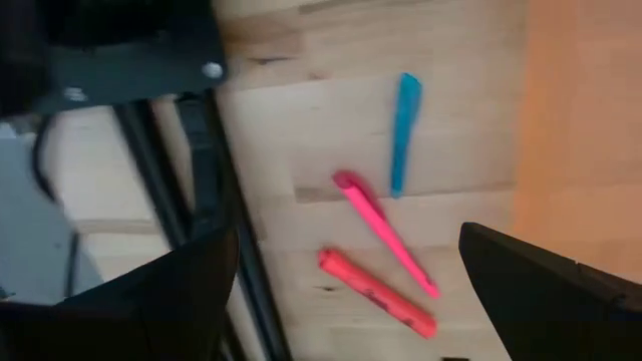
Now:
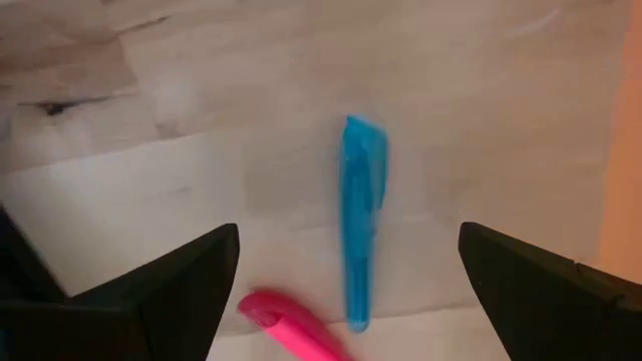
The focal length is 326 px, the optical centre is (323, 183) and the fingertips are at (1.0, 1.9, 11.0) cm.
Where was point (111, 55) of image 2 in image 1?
[296, 38]
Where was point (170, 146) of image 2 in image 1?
[313, 84]
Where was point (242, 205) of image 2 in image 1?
[341, 119]
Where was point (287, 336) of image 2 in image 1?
[356, 197]
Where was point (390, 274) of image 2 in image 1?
[416, 166]
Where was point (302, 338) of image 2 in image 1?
[364, 200]
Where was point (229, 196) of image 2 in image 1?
[335, 113]
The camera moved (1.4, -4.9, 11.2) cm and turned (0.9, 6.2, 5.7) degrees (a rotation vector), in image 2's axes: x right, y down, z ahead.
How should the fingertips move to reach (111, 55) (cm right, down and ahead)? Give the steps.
Match in image 1: (296, 38)
Lens distortion: small
Without the rotation = (296, 38) rotated by (-0.9, -6.2, -5.7) degrees = (246, 47)
Parallax in x = 246 - 111 = 135 px
Pixels from centre = 246 - 323 = -77 px
Depth = (focal length · move right - pixels from centre · move ahead) / parallax = (326 · 1.4 - (-77) · 11.2) / 135 = (456.4 - (-862.4)) / 135 = 1318.8 / 135 = 9.8 cm
Right of the camera = (x - centre x) · depth / focal length = (111 - 323) · 9.8 / 326 = -6.4 cm
Down from the camera = (y - centre y) · depth / focal length = (55 - 183) · 9.8 / 326 = -3.8 cm
From the fingertips = (right, down, depth) - fingertips = (-6.4, -3.8, 9.8) - (1.0, 1.9, 11.0) = (-7.4, -5.7, -1.2) cm
Would the fingertips close on that exact spot? no
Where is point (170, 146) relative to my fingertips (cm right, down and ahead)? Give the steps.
Match in image 1: (313, 84)
Lens distortion: small
Without the rotation = (313, 84) rotated by (-0.9, -6.2, -5.7) degrees = (268, 92)
Parallax in x = 268 - 170 = 98 px
Pixels from centre = 268 - 323 = -55 px
Depth = (focal length · move right - pixels from centre · move ahead) / parallax = (326 · 1.4 - (-55) · 11.2) / 98 = (456.4 - (-616)) / 98 = 1072.4 / 98 = 10.9 cm
Right of the camera = (x - centre x) · depth / focal length = (170 - 323) · 10.9 / 326 = -5.1 cm
Down from the camera = (y - centre y) · depth / focal length = (146 - 183) · 10.9 / 326 = -1.2 cm
From the fingertips = (right, down, depth) - fingertips = (-5.1, -1.2, 10.9) - (1.0, 1.9, 11.0) = (-6.1, -3.1, -0.1) cm
Would the fingertips close on that exact spot? no
